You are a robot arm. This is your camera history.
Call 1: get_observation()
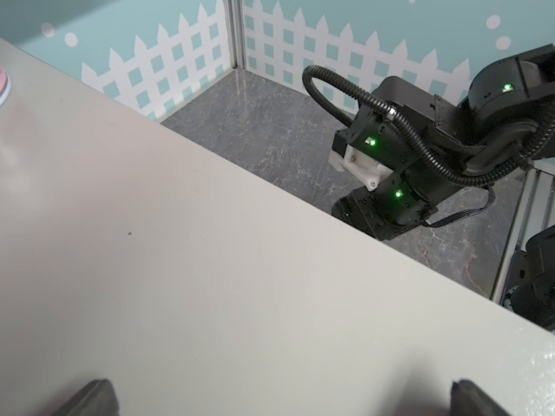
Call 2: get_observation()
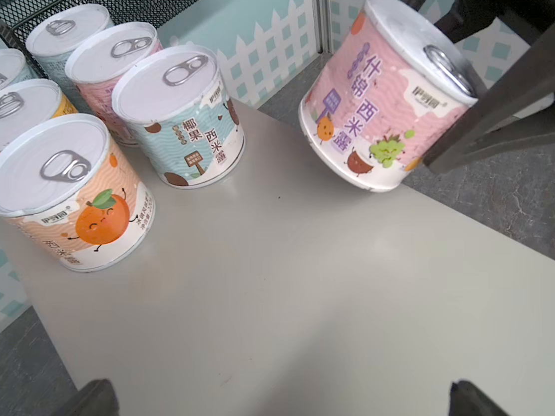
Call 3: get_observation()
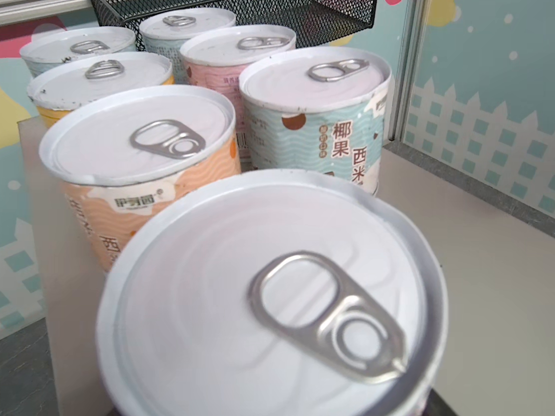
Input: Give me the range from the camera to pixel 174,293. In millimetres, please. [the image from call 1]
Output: Approx. 123 mm
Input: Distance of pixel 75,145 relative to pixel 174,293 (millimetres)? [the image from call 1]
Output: Approx. 102 mm
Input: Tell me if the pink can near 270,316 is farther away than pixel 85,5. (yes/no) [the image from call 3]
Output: No
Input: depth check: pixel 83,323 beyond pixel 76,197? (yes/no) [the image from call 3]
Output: Yes
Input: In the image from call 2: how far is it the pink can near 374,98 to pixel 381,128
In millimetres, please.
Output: Approx. 14 mm
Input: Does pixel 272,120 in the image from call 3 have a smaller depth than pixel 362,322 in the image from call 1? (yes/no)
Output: No
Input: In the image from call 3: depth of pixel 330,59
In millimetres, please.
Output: Approx. 186 mm
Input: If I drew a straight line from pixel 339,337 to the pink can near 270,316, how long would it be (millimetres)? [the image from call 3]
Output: Approx. 14 mm
